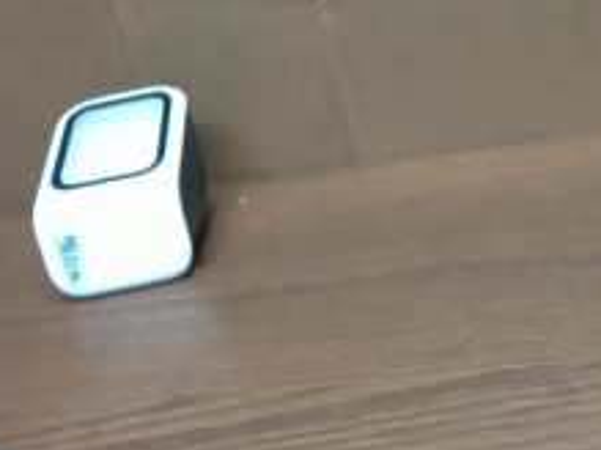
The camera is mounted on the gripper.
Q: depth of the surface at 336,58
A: 62.8cm
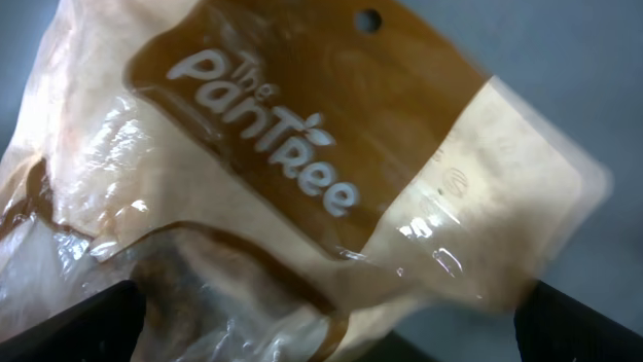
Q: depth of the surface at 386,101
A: 9.7cm
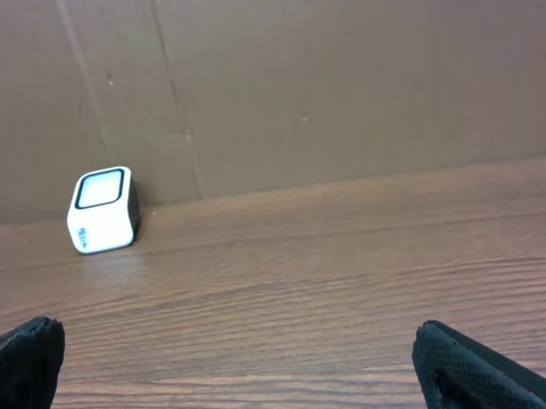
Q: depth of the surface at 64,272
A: 49.0cm
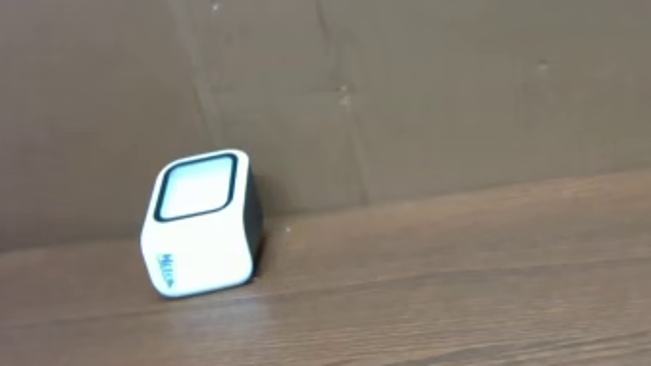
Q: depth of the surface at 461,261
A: 50.1cm
